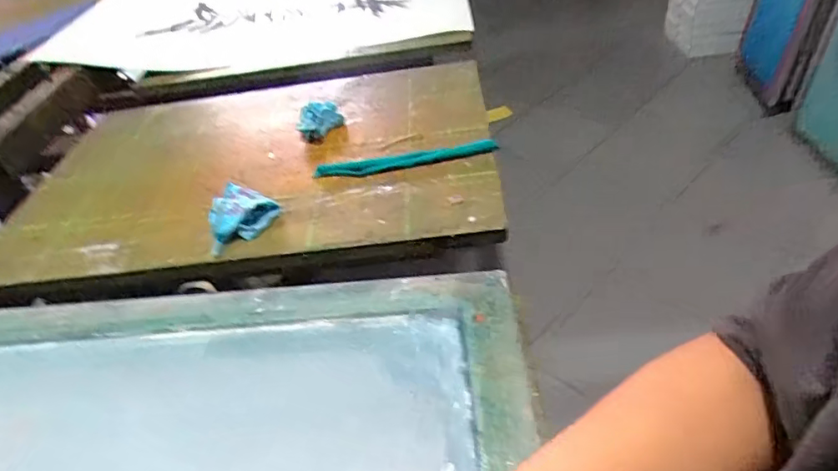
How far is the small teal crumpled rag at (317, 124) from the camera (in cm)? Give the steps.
Edges: (298, 132), (337, 105)
True size ≈ 6.2 cm
Apparent size = √((337 - 298)² + (132 - 105)²) = 47 px
Focal length ≈ 550 px
Distance from the camera = focal length · true size / apparent size = 550 · 6.2 / 47 = 72.6 cm
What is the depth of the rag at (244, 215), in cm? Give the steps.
Edges: (211, 254), (280, 205)
True size ≈ 9.1 cm
Apparent size = √((280 - 211)² + (254 - 205)²) = 85 px
Distance from the camera = focal length · true size / apparent size = 550 · 9.1 / 85 = 58.9 cm
